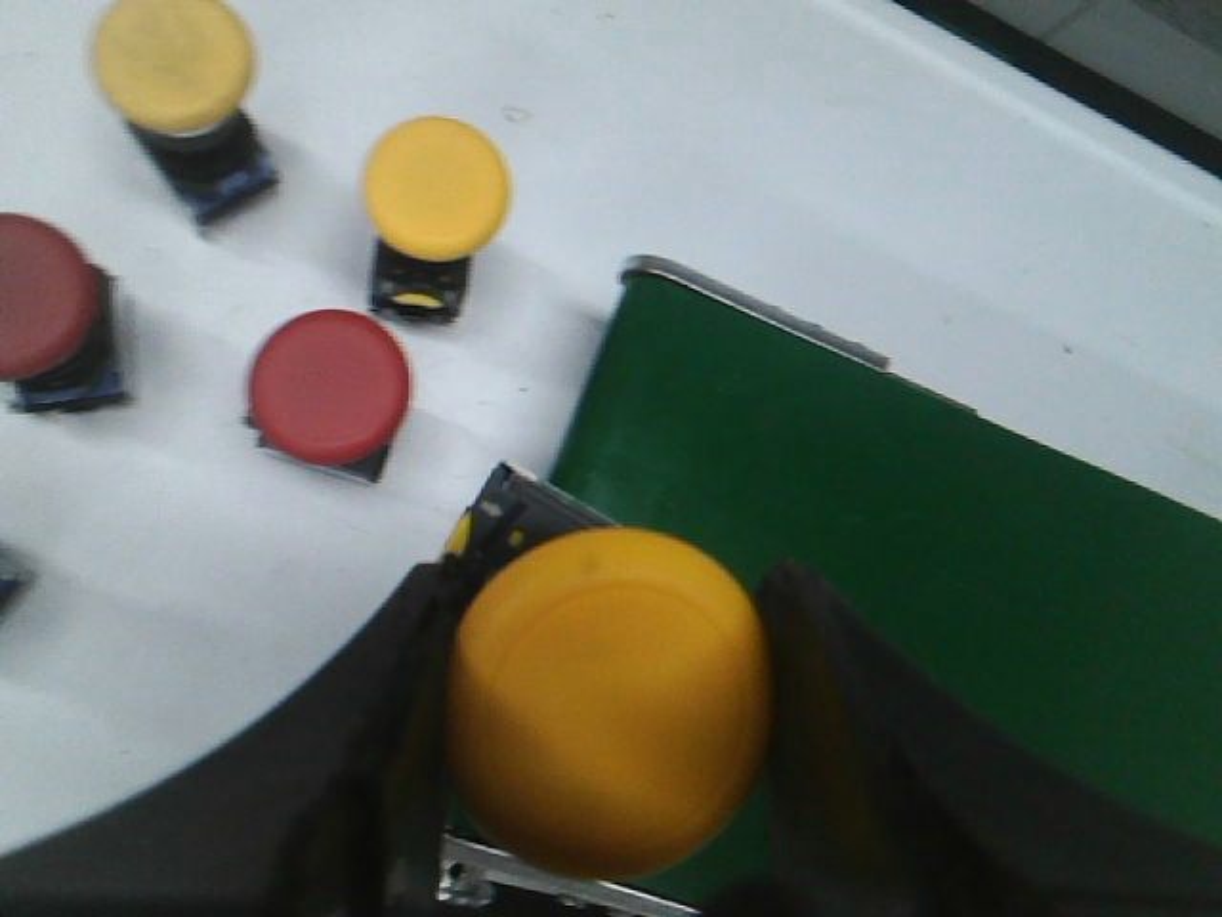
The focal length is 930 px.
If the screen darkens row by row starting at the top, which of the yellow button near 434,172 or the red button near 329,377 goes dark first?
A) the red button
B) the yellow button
B)
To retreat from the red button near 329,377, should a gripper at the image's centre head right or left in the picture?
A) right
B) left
A)
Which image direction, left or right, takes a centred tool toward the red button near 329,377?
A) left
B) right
A)
